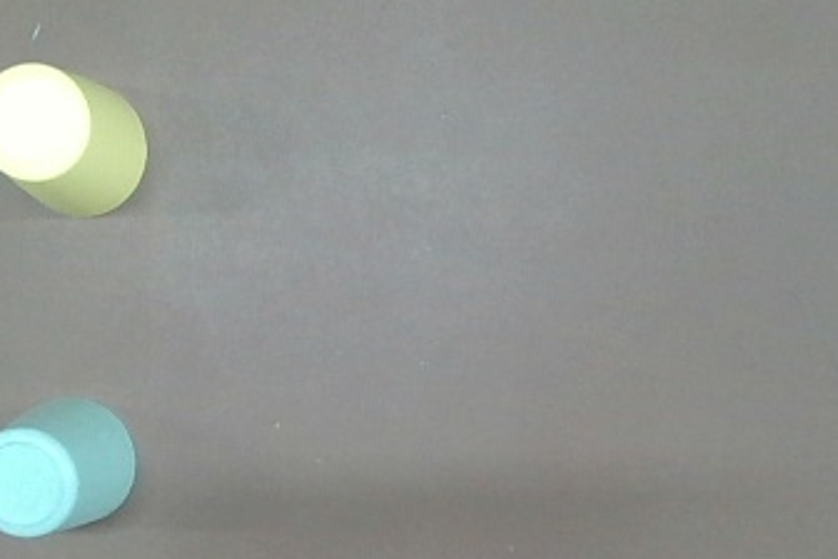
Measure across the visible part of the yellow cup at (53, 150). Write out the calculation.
Physical size: about 6.4 cm
Edge pixels: (31, 195), (88, 82)
Apparent size = sqrt((88 - 31)^2 + (195 - 82)^2) = 127 px
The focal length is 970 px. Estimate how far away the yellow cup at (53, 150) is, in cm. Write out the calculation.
Depth = focal length * physical size / apparent size = 970 * 6.4 / 127 = 48.9 cm
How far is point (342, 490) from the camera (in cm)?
57.1
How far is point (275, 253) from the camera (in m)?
0.556
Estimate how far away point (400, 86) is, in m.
0.543
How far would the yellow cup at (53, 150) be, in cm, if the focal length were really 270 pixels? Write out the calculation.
Depth = focal length * physical size / apparent size = 270 * 6.4 / 127 = 13.6 cm
